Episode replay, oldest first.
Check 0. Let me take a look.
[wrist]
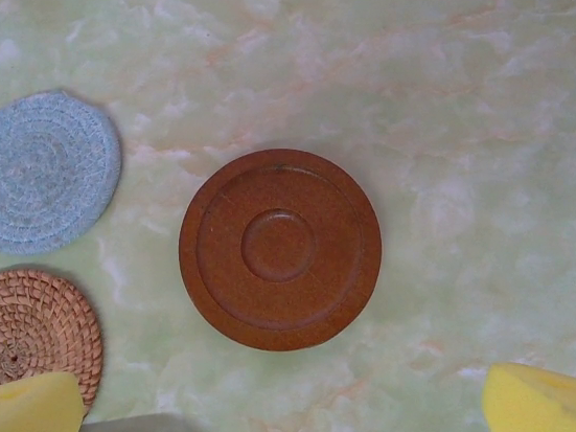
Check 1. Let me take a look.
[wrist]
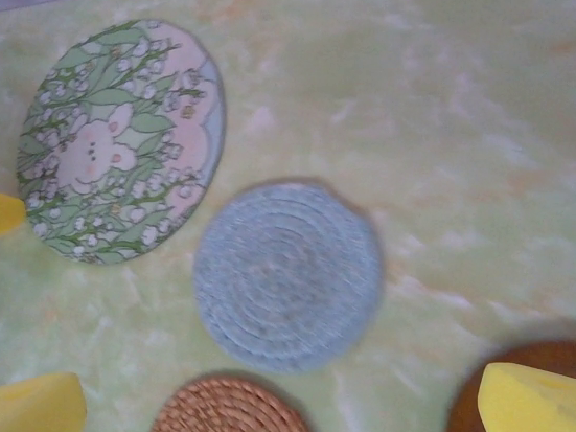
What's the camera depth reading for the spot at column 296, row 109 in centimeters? 25cm.
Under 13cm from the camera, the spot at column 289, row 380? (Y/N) N
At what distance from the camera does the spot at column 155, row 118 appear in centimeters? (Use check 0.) The camera is 25cm from the spot at column 155, row 118.
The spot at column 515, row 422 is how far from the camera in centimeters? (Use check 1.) That's 8cm.
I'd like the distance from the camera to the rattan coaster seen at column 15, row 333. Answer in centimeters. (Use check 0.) Around 23cm.
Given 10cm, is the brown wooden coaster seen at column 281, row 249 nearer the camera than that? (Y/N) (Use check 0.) N
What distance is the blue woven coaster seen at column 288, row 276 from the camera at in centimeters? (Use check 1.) Its depth is about 22cm.
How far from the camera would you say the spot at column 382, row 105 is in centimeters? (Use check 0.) Its depth is about 24cm.
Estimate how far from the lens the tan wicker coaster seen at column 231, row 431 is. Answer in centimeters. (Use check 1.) The depth is 22cm.
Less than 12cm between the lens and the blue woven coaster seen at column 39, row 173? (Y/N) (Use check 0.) N
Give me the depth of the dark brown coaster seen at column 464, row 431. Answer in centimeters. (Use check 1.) Approximately 18cm.
